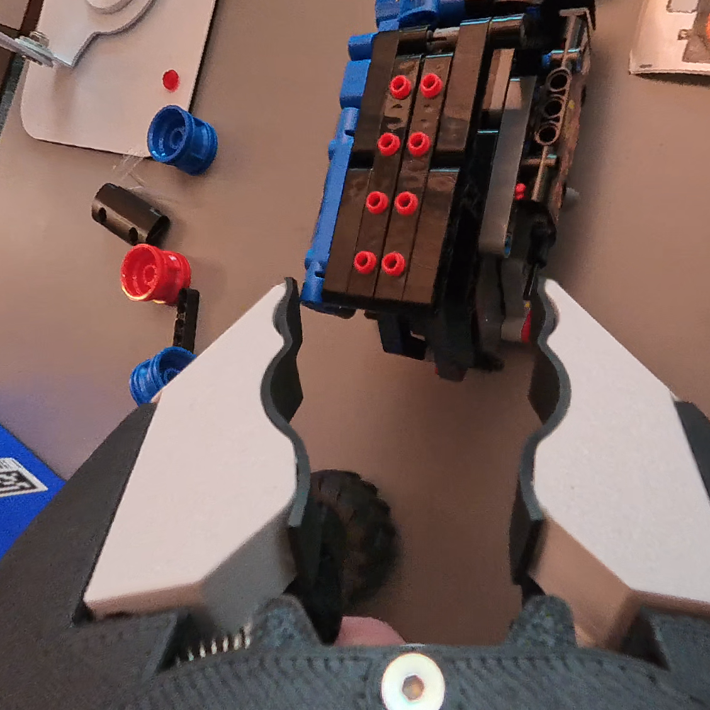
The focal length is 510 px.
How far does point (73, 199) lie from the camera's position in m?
0.35

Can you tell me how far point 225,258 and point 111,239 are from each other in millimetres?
96

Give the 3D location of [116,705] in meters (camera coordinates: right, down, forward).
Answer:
(-0.022, 0.033, 0.053)

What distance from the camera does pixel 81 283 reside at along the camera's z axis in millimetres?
345

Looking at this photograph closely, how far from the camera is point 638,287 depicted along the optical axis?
173mm

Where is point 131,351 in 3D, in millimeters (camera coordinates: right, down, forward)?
(-128, -3, 317)

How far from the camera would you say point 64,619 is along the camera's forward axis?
6.5 cm

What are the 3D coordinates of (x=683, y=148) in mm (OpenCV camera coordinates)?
(119, -75, 167)

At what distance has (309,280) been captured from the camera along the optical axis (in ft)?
0.48

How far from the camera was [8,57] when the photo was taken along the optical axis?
40.4 centimetres

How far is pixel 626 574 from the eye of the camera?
0.196 ft

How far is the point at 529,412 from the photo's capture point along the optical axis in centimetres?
19.3

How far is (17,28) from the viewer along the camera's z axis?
40.1 cm

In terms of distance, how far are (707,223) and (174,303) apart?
10.33 inches
